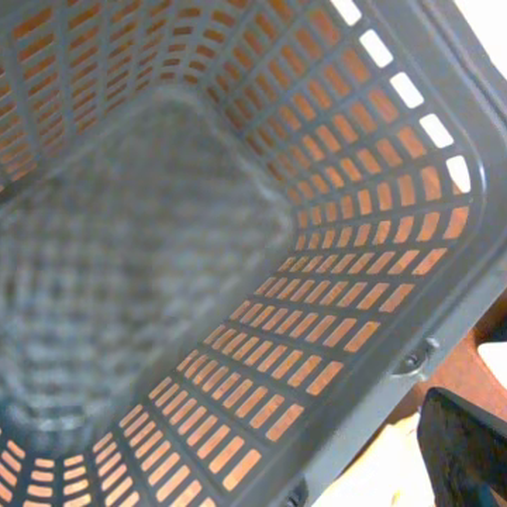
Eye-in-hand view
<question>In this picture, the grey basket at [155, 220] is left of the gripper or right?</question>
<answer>I'd say left.</answer>
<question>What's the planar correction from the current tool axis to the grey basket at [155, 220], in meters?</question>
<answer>Move 0.044 meters left and 0.103 meters down.</answer>
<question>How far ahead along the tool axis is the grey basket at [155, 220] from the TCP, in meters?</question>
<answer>Roughly 0.367 meters ahead of the tips.</answer>
